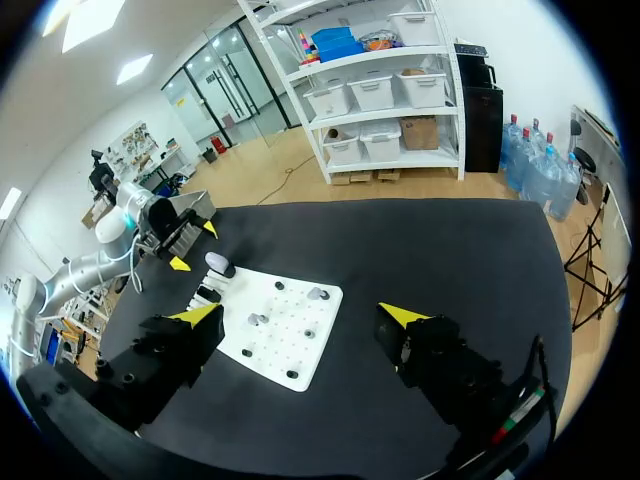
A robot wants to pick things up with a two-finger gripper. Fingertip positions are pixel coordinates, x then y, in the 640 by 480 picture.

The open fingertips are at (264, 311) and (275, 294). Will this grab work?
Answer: No

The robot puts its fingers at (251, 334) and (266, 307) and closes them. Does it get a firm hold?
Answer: Yes

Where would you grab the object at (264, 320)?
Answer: [[252, 332], [266, 309]]

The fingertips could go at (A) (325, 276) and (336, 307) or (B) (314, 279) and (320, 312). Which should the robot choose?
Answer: B

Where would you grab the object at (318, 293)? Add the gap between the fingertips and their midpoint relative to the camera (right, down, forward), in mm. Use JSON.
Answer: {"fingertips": [[316, 279], [319, 311]], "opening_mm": 55, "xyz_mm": [16, 89, 296]}

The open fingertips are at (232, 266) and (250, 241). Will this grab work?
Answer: No

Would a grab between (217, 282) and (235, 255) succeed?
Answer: Yes

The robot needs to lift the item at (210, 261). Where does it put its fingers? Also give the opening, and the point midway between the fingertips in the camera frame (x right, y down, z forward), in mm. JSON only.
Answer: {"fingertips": [[216, 278], [228, 257]], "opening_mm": 48, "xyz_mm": [-162, 67, 381]}

